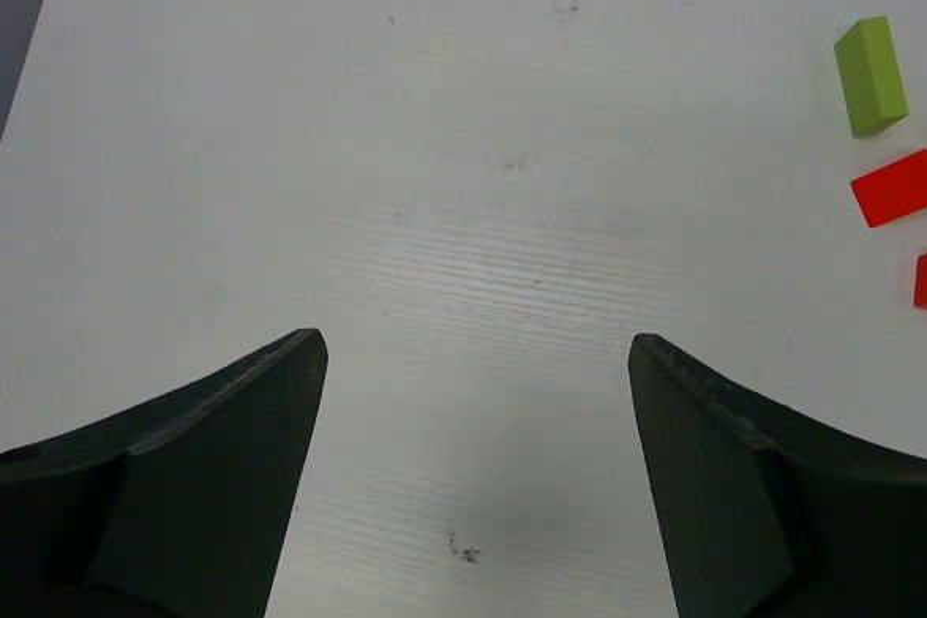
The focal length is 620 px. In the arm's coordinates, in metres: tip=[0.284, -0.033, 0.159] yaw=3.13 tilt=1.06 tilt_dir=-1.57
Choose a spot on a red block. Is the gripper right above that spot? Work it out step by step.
Red block: pixel (918, 182)
Spot straight below the gripper: (495, 367)
Gap right in the image: about 0.195 m
Gap up in the image: about 0.082 m
Image right, in the arm's axes = (cos(yaw), sin(yaw)) = (cos(3.13), sin(3.13)) = (-1.000, 0.012)
Image up, in the arm's axes = (-sin(yaw), cos(yaw)) = (-0.012, -1.000)
Move = gap right * image right + gap up * image up = 0.195 * (-1.000, 0.012) + 0.082 * (-0.012, -1.000) = (-0.196, -0.080) m
Goal = tip + move = (0.284, -0.033) + (-0.196, -0.080) = (0.088, -0.113) m
Distance to move = sqrt((-0.196)^2 + (-0.080)^2) = 0.212 m
Lined up (within 0.02 m)? 0.212 >= 0.02, so no
